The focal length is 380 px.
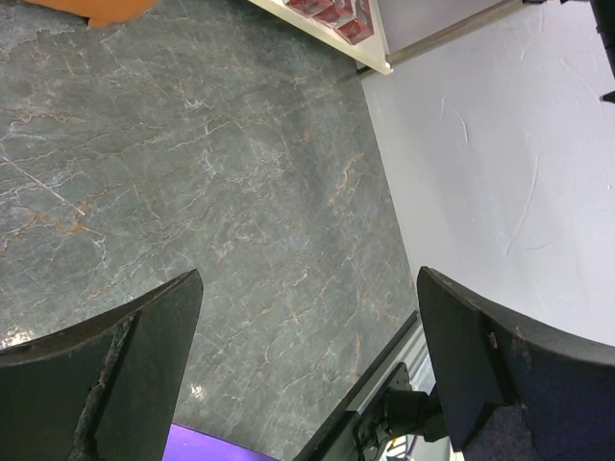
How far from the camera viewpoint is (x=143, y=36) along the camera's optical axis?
356 millimetres

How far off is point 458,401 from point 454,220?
2.333 feet

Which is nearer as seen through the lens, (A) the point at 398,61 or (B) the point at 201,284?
(B) the point at 201,284

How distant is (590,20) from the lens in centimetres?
60.2

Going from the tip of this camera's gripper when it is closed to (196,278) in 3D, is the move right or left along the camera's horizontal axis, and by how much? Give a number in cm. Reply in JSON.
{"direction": "left", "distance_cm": 4.3}

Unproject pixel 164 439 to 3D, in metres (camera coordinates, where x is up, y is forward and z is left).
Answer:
(-0.063, 0.112, 0.045)

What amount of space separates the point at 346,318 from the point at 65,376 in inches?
20.10

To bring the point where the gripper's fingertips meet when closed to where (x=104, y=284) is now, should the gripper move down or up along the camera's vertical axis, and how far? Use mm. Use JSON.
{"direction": "down", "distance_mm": 22}

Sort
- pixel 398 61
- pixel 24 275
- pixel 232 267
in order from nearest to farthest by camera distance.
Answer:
pixel 24 275
pixel 232 267
pixel 398 61

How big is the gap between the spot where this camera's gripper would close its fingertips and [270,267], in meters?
0.299

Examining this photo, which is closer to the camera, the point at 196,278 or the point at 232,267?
the point at 196,278

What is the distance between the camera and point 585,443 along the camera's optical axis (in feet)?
0.201

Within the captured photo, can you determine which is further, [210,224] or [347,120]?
[347,120]

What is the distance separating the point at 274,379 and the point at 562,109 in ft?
2.123

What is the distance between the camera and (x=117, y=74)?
327 mm

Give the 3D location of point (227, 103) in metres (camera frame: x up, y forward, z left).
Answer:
(0.149, 0.434, 0.099)

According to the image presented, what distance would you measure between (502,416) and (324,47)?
2.271ft

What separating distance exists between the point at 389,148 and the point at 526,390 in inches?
30.03

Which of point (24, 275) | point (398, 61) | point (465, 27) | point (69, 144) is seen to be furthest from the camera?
point (398, 61)

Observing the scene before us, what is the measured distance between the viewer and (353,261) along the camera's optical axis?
23.91 inches

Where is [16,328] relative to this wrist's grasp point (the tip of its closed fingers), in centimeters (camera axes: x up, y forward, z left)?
(-4.3, 8.7, 18.6)

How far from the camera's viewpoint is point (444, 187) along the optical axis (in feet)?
2.509

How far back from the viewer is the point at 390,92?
772mm

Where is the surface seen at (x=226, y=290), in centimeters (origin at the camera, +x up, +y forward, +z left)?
(-6.0, 38.3, 8.8)

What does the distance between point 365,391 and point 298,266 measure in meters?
0.230

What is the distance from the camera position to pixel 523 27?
644 millimetres

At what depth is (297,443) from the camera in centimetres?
42.6
